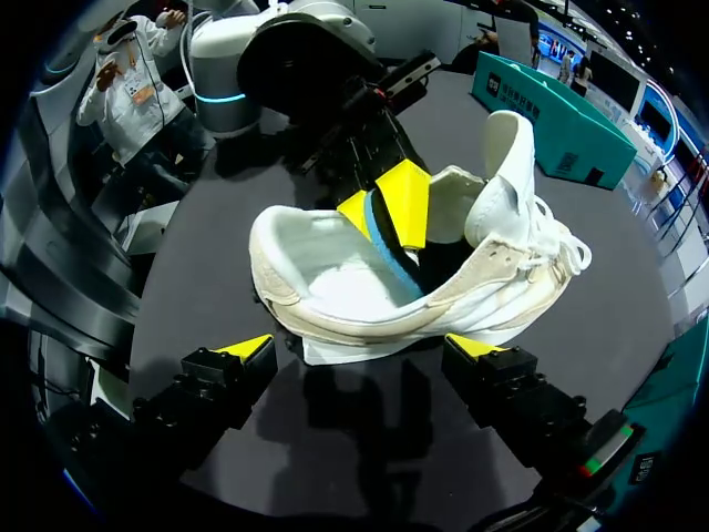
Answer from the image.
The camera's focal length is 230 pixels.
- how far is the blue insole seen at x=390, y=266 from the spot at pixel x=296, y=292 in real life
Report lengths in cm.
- 4.6 centimetres
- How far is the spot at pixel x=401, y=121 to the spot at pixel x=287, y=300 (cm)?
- 38.9 centimetres
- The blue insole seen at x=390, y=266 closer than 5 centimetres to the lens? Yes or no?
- No
